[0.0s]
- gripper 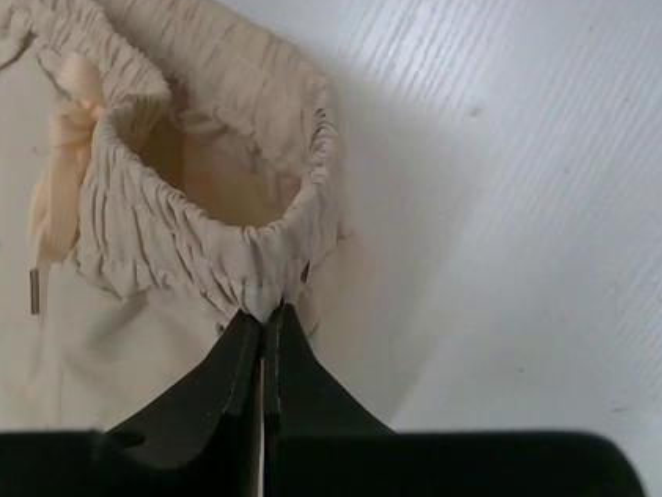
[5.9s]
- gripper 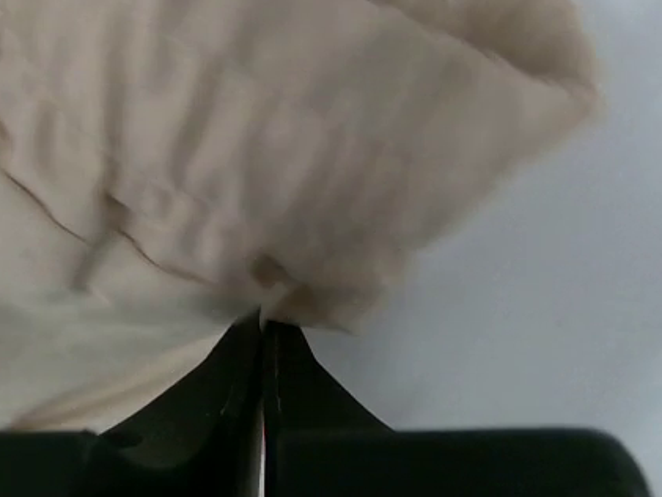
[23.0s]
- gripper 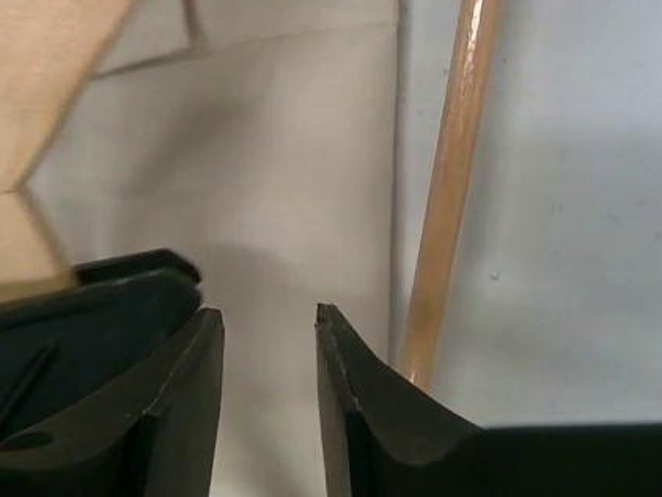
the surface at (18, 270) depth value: 14.2 centimetres.
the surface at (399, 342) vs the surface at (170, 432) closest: The surface at (170, 432).
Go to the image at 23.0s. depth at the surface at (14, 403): 13.9 centimetres.
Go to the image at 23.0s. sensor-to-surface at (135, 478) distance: 7.1 centimetres.
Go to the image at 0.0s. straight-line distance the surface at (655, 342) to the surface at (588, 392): 3.2 centimetres.
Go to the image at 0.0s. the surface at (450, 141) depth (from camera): 25.5 centimetres.
